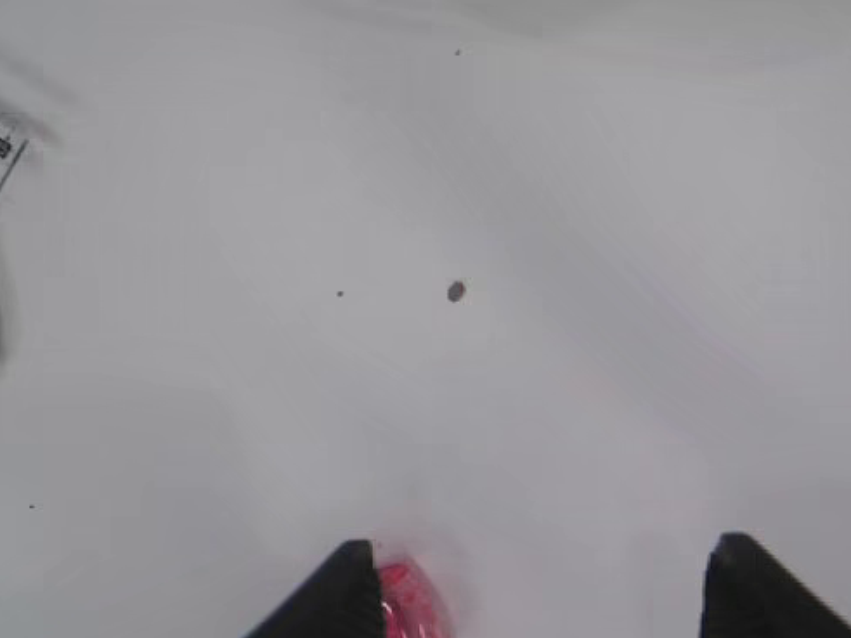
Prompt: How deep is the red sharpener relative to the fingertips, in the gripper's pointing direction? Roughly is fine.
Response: 0.12m

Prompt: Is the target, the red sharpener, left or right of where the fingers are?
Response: Left

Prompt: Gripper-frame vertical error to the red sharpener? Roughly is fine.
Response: Down 0.11m

